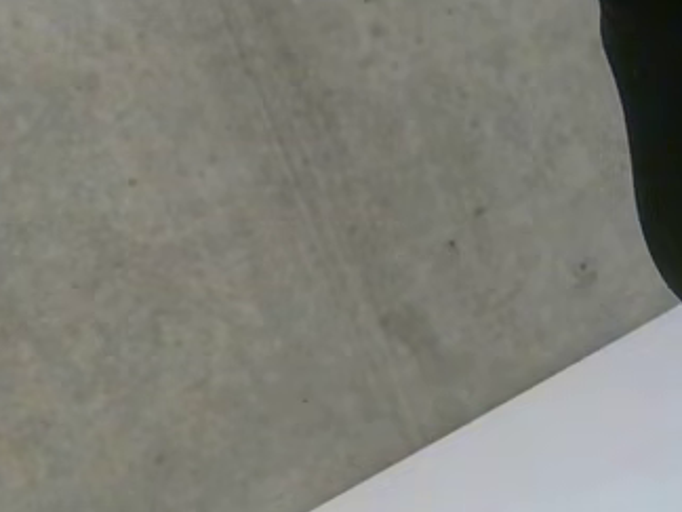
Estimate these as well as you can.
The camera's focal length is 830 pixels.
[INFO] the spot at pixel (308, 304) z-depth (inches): 27.9
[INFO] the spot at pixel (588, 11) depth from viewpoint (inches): 30.6
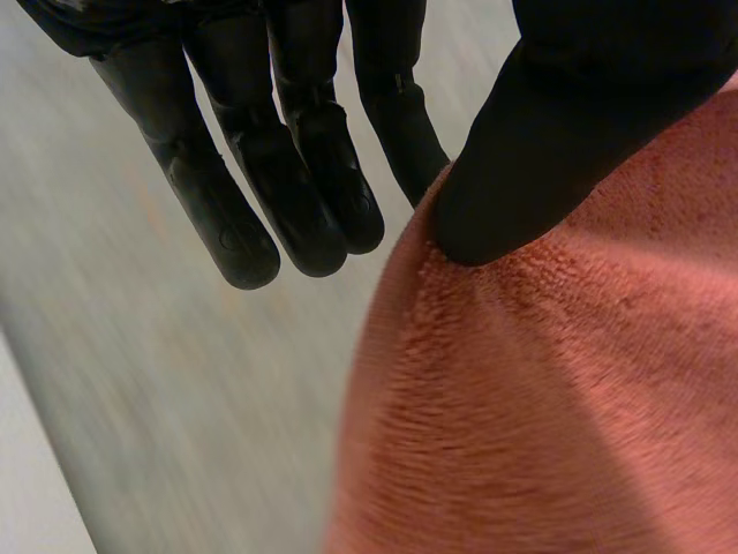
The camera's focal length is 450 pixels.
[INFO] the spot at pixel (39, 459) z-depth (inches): 21.2
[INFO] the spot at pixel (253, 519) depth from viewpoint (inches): 22.0
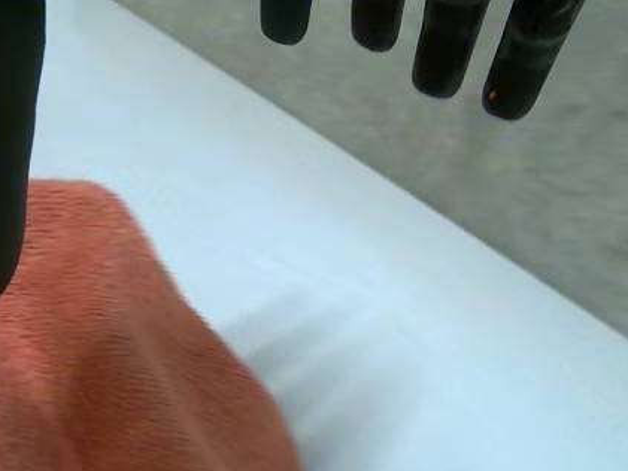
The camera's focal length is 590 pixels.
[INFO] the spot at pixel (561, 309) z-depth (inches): 21.5
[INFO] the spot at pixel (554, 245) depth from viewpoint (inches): 22.9
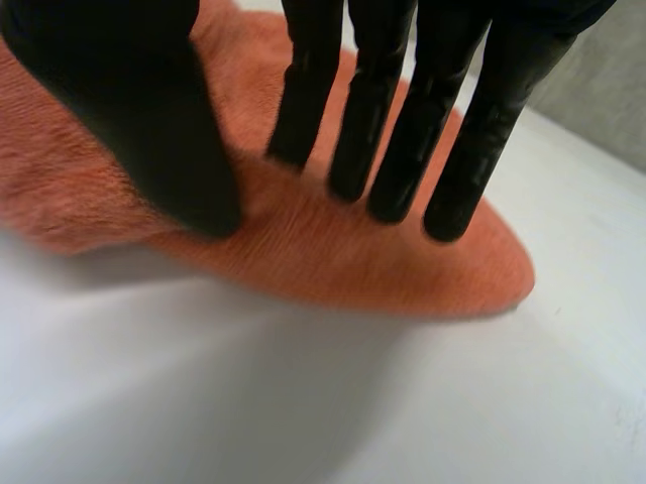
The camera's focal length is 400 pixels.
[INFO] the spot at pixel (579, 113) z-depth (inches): 24.1
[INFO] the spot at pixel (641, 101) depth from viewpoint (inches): 22.0
